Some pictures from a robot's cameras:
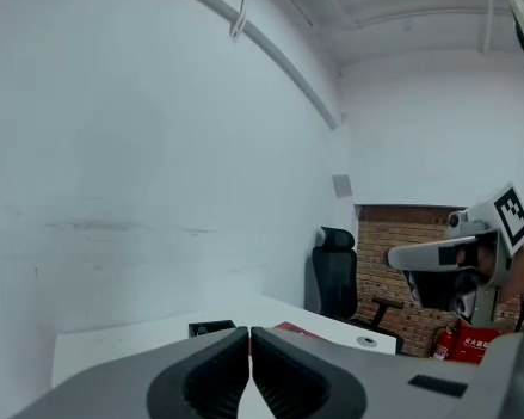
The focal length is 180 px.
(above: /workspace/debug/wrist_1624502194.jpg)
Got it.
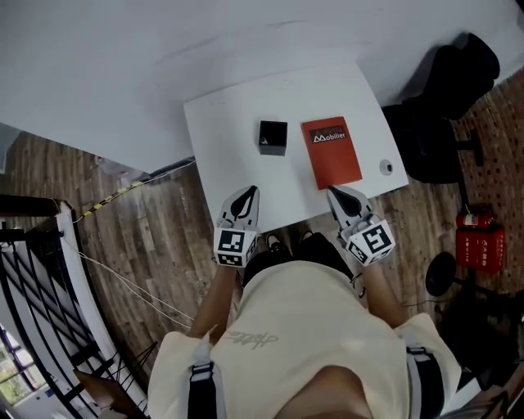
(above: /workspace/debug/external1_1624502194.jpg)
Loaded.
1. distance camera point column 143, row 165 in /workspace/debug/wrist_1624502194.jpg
44.1 cm
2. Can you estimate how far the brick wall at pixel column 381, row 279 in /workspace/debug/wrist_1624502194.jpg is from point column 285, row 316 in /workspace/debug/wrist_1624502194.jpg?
136.2 cm
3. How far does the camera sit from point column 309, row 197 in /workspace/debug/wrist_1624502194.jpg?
119.6 cm
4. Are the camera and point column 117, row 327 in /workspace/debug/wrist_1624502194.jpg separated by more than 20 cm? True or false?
true
